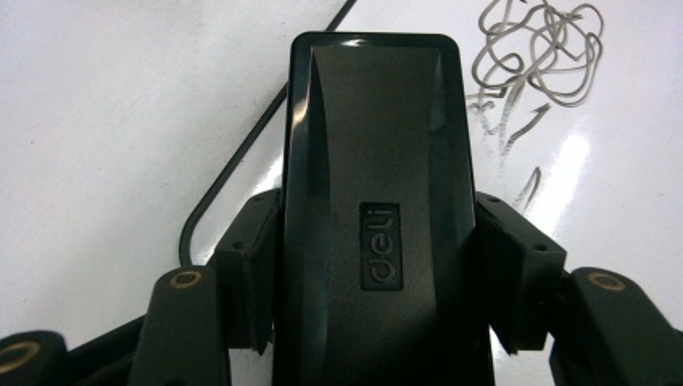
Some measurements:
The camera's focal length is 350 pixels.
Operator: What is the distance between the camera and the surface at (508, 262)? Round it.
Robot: 7 centimetres
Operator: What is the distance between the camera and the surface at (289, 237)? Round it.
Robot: 8 centimetres
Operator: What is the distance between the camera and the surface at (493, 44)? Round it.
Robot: 13 centimetres
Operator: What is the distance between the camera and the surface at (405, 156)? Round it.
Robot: 8 centimetres
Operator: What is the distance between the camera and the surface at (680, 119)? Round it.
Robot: 12 centimetres
